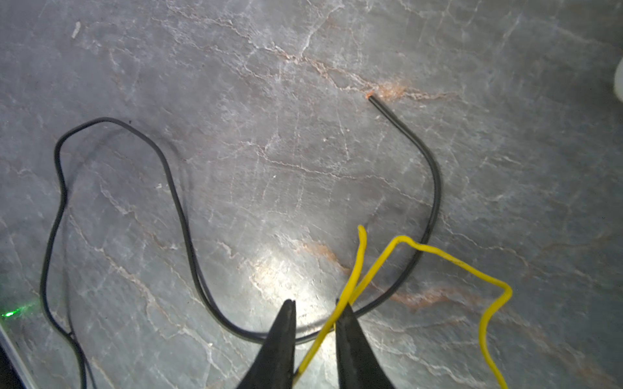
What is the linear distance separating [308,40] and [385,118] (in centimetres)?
7.1

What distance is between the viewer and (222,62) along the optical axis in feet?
0.52

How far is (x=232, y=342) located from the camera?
0.479 ft

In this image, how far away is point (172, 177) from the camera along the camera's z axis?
0.16 metres

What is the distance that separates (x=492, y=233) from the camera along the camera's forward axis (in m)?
0.12

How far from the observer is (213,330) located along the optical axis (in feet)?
0.49

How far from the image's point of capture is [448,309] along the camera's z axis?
119 mm

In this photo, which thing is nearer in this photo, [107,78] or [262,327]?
[262,327]

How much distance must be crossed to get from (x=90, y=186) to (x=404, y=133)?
0.24m

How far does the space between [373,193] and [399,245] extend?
3.2cm

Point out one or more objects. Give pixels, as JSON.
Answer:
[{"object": "short yellow cable", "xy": [438, 252]}, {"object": "black cable", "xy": [182, 216]}]

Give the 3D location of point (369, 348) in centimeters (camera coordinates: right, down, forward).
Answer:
(1.6, 4.6, 6.6)

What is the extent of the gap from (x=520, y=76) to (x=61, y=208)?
0.34 meters

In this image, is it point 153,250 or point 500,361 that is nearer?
point 500,361

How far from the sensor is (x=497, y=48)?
120 mm

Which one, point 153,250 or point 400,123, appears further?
point 153,250

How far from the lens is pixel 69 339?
17.5 centimetres

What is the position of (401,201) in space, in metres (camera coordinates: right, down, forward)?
(0.050, 0.008, 0.127)
